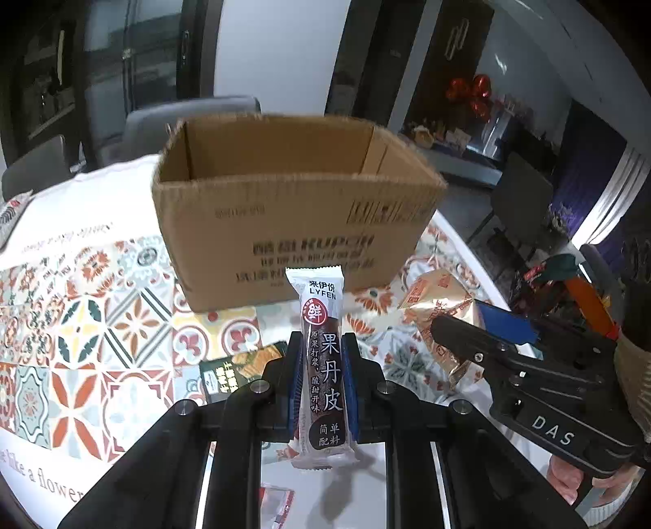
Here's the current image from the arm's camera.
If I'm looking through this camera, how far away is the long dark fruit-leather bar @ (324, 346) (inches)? 4.4
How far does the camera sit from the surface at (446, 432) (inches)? 2.5
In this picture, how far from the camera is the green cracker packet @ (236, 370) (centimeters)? 19.6
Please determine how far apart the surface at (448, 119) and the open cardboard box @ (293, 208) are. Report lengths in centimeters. 279.2
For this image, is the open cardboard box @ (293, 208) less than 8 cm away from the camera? No.
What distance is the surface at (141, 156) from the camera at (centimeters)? 43.6
